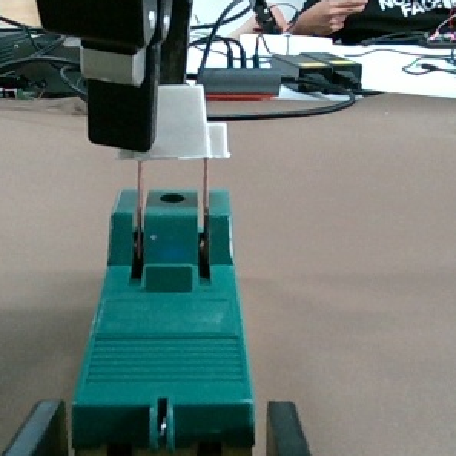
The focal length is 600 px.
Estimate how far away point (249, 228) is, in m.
0.316
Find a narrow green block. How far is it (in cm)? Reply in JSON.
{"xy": [165, 364], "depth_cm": 15.3}
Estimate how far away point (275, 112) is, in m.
0.572
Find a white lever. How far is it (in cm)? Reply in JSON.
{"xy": [174, 125], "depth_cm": 21.7}
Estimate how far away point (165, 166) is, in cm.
42.1
